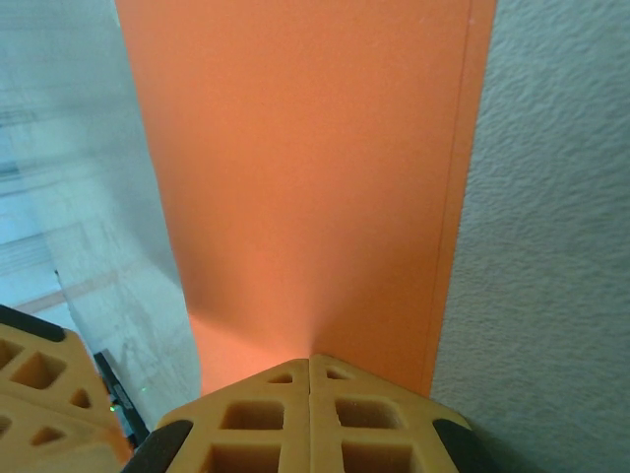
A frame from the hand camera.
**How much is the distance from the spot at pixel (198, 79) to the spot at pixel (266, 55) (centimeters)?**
2.7 cm

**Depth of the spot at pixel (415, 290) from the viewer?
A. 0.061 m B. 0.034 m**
A

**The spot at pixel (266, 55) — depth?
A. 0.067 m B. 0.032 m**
A

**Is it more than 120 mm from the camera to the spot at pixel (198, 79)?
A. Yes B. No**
B

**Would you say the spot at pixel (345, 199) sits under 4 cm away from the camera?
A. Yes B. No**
B

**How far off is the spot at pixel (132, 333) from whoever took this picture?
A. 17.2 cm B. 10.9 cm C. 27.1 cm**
C

